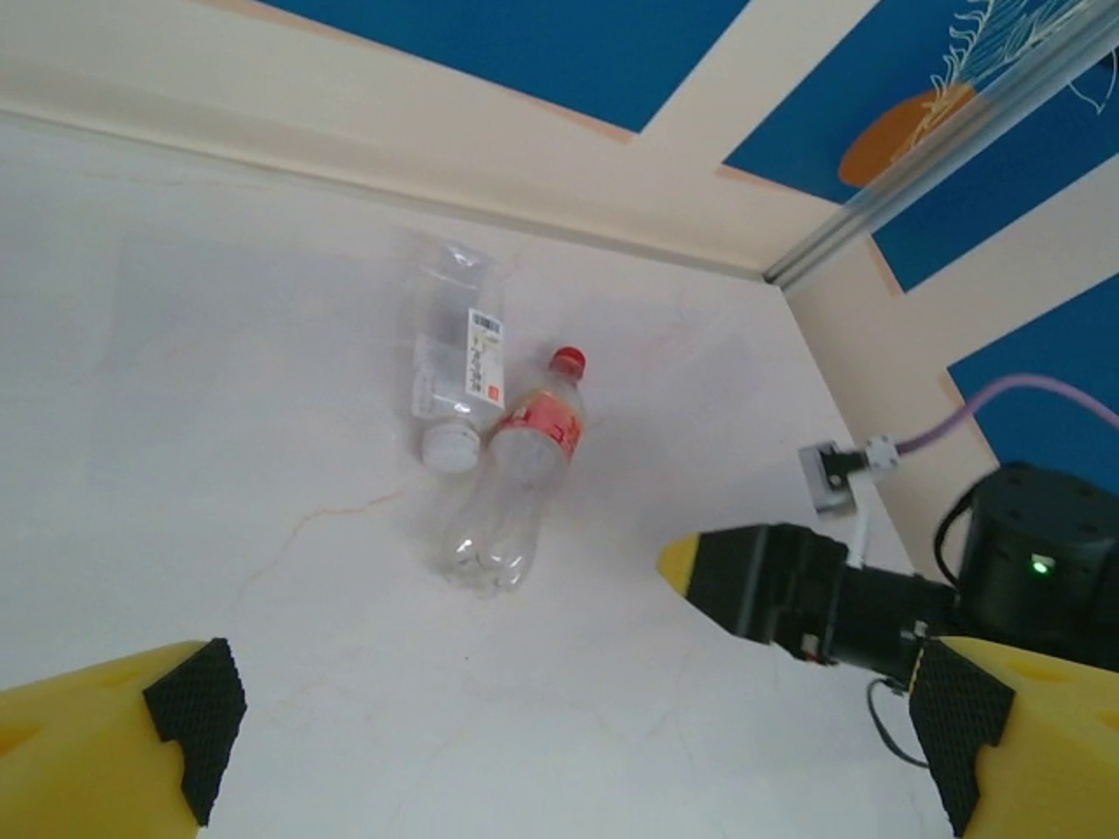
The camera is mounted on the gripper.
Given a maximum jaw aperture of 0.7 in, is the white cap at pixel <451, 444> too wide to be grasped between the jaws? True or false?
True

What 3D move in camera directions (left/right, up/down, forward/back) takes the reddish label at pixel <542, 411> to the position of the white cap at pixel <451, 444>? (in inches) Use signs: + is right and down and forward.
(-2.5, +0.9, -1.5)

